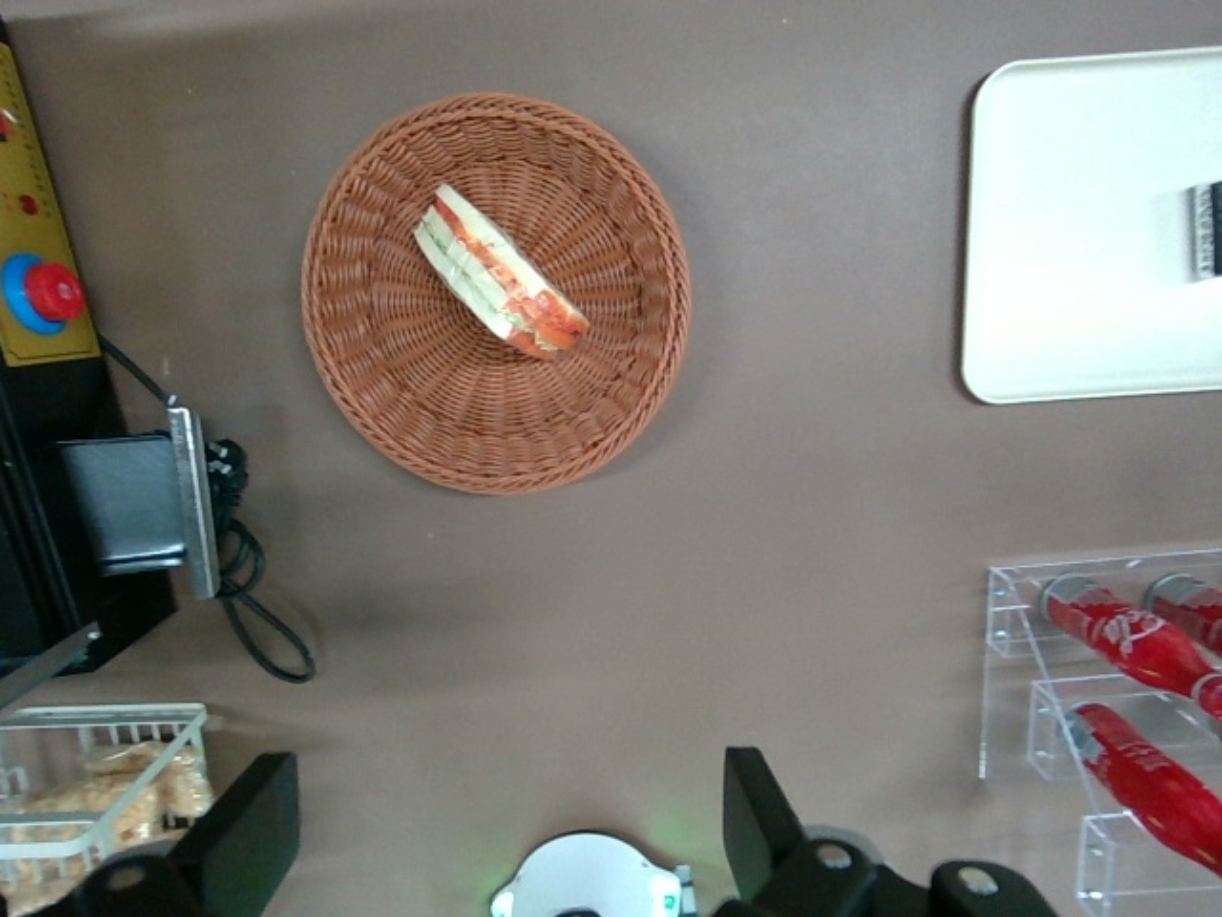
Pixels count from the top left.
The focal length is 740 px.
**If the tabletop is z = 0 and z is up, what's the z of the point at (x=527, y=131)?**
It's 4.2 cm up.

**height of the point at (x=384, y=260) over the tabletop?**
Its height is 1.8 cm.

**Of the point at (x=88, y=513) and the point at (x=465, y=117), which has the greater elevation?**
It's the point at (x=88, y=513).

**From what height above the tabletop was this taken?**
It's 62.8 cm up.

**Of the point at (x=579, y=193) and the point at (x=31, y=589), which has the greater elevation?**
It's the point at (x=31, y=589).

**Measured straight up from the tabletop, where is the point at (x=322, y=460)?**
It's 0.0 cm up.

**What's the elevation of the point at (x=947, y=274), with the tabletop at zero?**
Its height is 0.0 cm.

